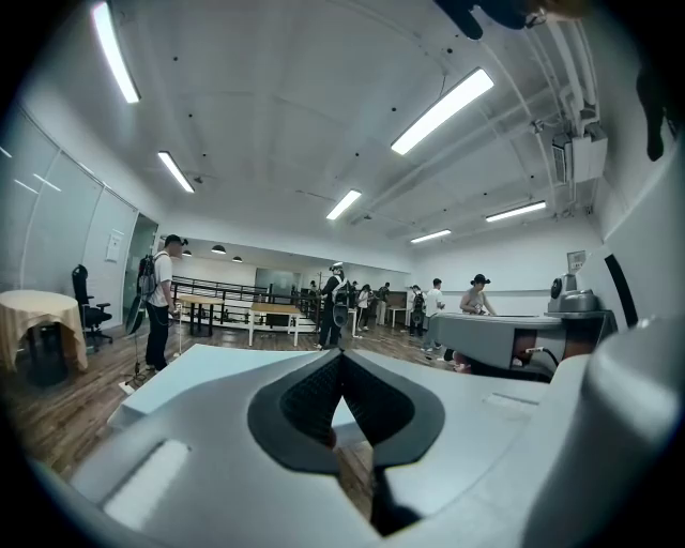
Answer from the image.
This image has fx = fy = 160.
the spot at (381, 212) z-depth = 4.16 metres
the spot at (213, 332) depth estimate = 2.88 metres
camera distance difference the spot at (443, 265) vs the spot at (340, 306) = 1.85 metres
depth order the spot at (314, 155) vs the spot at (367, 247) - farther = the spot at (367, 247)
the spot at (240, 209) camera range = 3.69 metres
